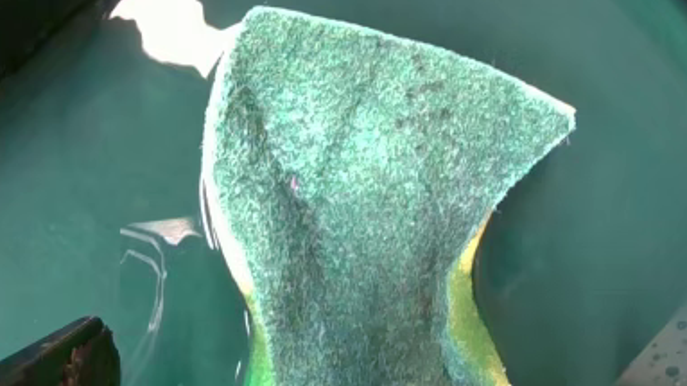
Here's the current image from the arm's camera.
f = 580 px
1. pointing at the green sponge at pixel (370, 232): required horizontal and vertical move
6 mm left; 9 mm up
2. Distance the end effector must still advance to come level with the green sponge at pixel (370, 232)?
Approx. 20 mm
